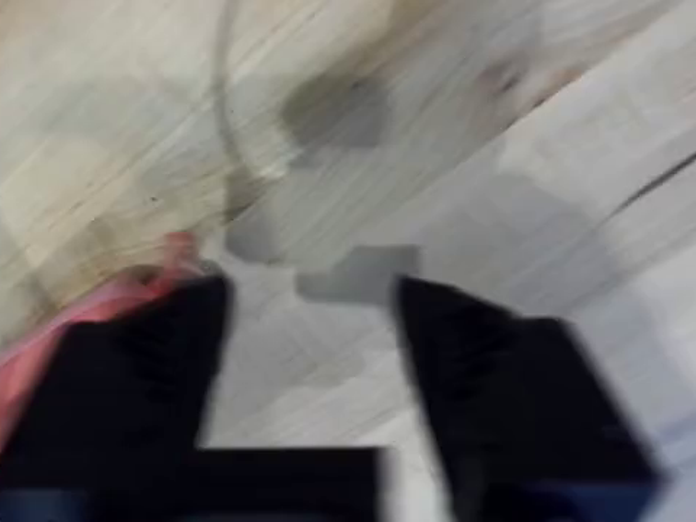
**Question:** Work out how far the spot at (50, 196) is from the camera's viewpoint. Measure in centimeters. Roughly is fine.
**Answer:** around 27 centimeters

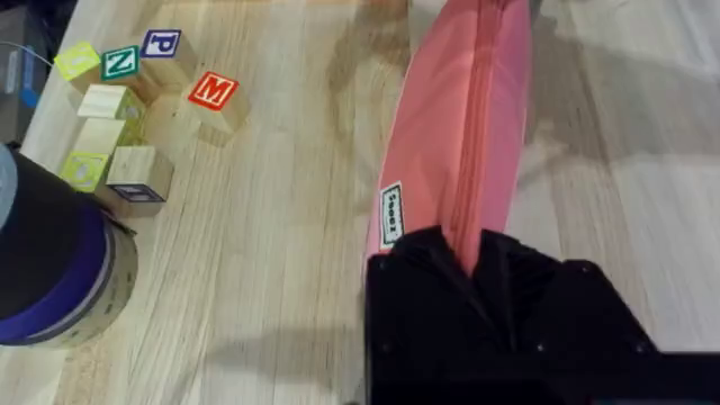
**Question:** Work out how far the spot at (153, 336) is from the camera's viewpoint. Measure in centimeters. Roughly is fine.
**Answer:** around 26 centimeters

